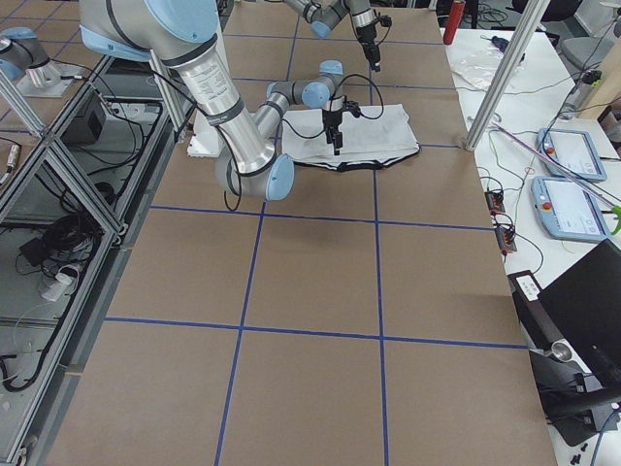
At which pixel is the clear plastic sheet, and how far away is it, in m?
(479, 66), 1.970 m
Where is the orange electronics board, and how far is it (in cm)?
(495, 203), 138.1 cm
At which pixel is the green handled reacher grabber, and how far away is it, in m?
(538, 154), 1.539 m
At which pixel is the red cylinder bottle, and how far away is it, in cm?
(455, 16), 197.4 cm
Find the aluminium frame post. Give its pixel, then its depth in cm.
(533, 17), 101.5 cm
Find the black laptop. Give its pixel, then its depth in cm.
(584, 301), 86.7 cm
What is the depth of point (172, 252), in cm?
116.8
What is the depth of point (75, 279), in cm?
185.9
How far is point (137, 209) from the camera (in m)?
2.351
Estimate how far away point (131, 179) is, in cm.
231.3
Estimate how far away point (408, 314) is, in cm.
105.1
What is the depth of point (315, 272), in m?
1.125
